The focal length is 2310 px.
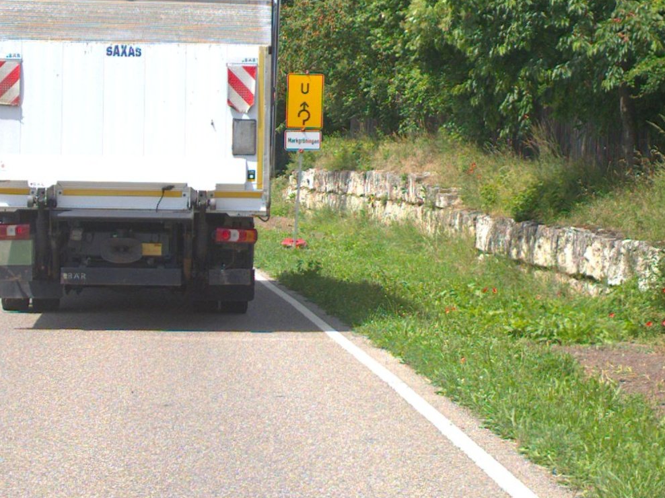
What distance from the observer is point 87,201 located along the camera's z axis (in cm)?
1927

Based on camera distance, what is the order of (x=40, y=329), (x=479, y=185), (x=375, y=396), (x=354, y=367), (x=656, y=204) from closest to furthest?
(x=375, y=396) < (x=354, y=367) < (x=40, y=329) < (x=656, y=204) < (x=479, y=185)

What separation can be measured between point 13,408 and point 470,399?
291cm

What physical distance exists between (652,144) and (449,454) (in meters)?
18.1

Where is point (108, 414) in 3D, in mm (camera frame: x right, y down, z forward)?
(-1324, 970, 13611)

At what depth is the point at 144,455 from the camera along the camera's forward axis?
38.8 ft

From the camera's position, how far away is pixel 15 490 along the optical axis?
10537 millimetres

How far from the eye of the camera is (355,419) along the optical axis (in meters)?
13.5

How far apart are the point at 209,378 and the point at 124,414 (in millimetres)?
2319

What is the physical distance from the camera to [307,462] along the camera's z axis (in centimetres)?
1156

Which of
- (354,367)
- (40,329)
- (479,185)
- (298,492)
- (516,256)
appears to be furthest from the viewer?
(479,185)

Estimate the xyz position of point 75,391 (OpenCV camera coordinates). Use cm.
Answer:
(-166, 92, 1491)

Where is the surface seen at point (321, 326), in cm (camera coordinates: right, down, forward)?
(-10, 71, 2118)

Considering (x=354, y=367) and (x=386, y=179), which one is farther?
(x=386, y=179)

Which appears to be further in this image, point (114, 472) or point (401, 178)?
point (401, 178)

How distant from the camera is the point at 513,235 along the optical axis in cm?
3248

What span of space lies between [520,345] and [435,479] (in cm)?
750

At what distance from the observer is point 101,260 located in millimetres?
19399

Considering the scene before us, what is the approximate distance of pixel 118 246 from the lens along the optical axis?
19.4 m

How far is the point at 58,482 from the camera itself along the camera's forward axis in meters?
10.8

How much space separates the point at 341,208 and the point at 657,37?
26.7 m

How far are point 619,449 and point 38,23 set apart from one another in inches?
350

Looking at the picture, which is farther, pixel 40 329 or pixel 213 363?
pixel 40 329
